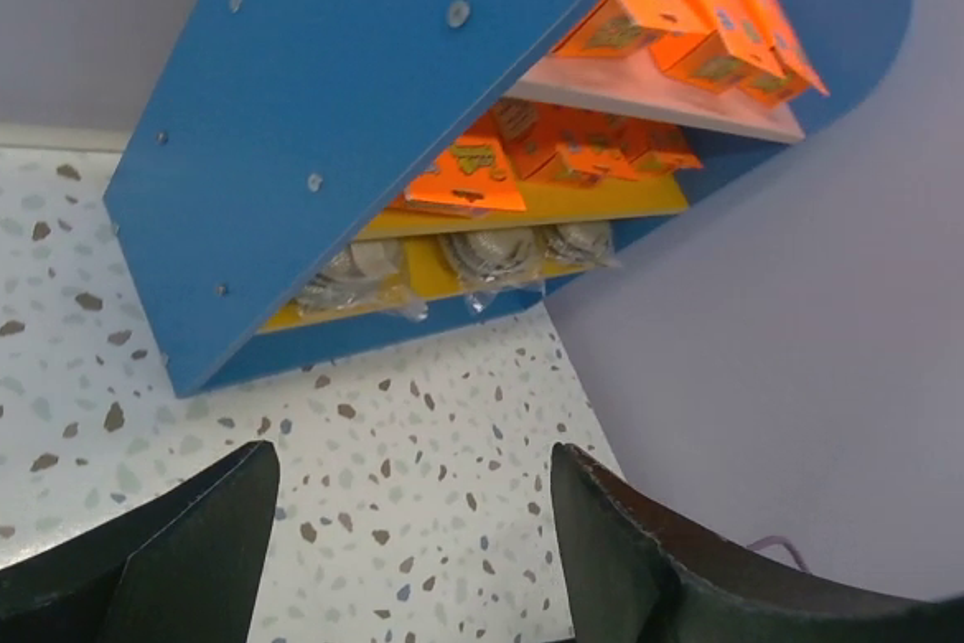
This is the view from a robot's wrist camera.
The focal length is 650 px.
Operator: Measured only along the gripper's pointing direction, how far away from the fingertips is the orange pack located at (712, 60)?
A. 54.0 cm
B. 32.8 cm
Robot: B
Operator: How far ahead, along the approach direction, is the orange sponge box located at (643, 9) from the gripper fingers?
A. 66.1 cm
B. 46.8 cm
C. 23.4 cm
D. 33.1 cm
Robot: C
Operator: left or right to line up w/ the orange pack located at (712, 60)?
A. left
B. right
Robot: B
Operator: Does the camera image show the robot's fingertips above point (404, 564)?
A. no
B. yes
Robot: B
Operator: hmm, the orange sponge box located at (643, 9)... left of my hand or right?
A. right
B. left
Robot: A
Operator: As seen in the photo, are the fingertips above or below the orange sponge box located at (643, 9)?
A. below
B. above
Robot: A
